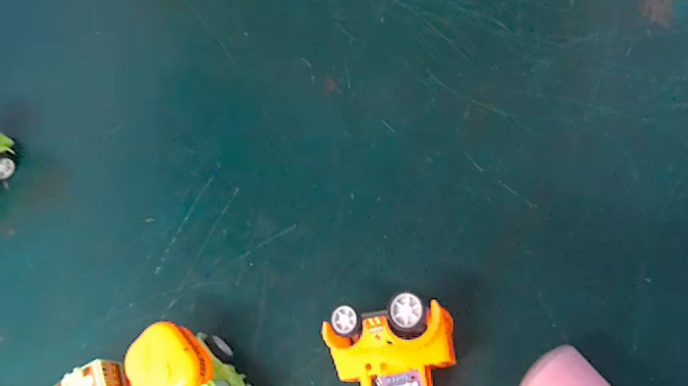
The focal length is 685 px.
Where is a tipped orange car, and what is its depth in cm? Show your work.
Location: (388, 347)
Edges: (334, 360), (454, 344)
Span in pixels = sqrt((454 - 334)^2 + (360 - 344)^2) = 121 px
True span: about 4.2 cm
Distance = focal length * true span / span in pixels = 685 * 4.2 / 121 = 23.8 cm
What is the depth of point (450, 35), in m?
0.294
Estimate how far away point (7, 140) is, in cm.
34.7
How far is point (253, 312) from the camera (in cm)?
28.3
